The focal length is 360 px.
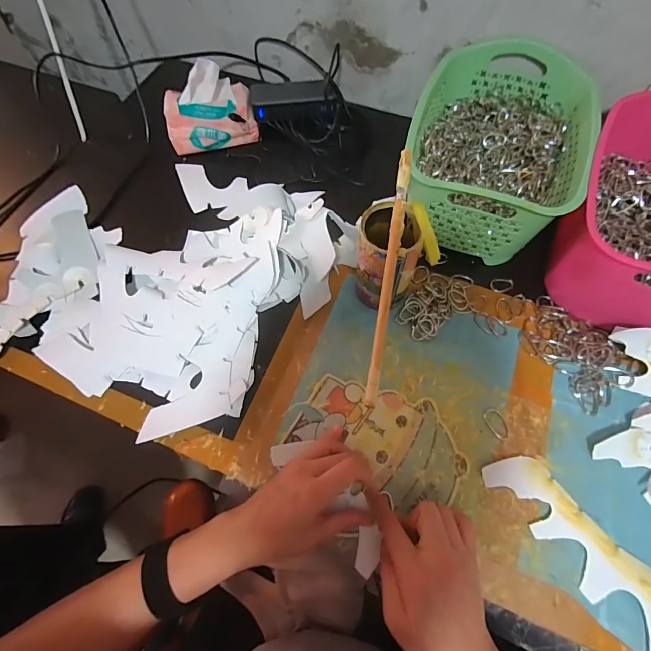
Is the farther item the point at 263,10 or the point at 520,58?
the point at 263,10

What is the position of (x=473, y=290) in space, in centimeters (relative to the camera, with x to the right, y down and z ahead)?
(18.7, -4.5, 45.1)

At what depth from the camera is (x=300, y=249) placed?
1.462 feet

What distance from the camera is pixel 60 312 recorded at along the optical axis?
0.46 m

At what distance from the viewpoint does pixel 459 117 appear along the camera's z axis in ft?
1.67

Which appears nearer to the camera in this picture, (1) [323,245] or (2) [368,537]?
(2) [368,537]

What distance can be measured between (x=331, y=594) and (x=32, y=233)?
2.053 ft

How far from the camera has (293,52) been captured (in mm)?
591

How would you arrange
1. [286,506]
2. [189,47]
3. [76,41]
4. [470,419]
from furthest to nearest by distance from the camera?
[76,41] > [189,47] > [470,419] > [286,506]

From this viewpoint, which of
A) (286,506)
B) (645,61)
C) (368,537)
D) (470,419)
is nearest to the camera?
(286,506)

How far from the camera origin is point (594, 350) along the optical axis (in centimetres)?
40.4

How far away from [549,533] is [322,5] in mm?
711

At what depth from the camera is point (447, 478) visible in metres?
0.36

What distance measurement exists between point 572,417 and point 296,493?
30.5 cm

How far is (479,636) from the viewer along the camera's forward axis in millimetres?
286

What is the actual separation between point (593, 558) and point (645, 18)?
0.57 metres

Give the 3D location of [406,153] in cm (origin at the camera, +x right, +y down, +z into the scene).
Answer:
(8.5, -18.0, 37.6)

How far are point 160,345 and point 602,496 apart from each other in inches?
19.36

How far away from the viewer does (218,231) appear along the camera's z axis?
478 millimetres

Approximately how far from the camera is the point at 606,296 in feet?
1.24

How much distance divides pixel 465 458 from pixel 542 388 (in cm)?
12.1

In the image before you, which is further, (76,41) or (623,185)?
(76,41)

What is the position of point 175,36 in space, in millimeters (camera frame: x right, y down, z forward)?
(-270, -520, 646)
